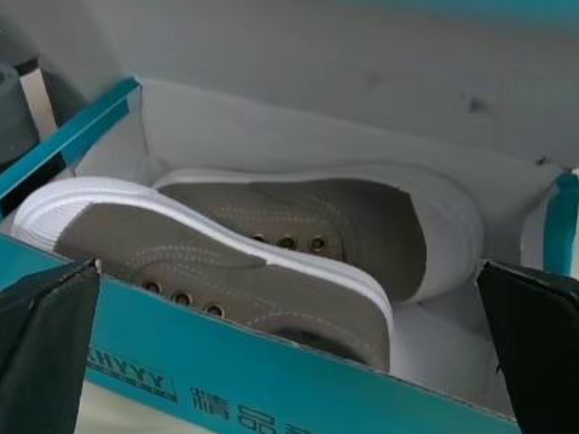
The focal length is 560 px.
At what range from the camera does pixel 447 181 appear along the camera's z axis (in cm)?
25.1

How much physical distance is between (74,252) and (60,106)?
0.212m

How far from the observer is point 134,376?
22.4 cm

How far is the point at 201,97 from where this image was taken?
0.280m

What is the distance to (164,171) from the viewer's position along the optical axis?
30.9 cm

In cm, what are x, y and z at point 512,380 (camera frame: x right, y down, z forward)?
(3.7, 2.7, 9.3)

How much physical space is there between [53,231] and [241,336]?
3.43 inches

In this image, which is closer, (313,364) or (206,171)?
(313,364)

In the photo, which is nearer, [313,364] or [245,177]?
[313,364]

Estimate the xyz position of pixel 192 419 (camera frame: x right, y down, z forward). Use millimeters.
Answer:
(-41, 86, 230)

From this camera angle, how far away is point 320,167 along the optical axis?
27.0 centimetres

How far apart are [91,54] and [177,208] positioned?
131mm

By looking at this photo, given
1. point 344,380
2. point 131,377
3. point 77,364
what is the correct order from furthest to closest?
point 131,377 > point 344,380 > point 77,364

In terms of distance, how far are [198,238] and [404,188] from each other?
0.098 metres

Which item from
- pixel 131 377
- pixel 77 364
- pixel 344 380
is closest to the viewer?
pixel 77 364

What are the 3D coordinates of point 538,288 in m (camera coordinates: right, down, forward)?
(0.038, 0.011, 0.087)

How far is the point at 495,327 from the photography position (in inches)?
3.97

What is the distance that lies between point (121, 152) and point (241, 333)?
15.1 cm

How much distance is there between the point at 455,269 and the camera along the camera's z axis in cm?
24.4

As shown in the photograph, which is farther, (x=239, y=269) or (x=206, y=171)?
(x=206, y=171)

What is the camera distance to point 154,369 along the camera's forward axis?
0.211m

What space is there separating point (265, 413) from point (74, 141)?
5.83 inches

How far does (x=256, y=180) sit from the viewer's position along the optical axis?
10.18 inches
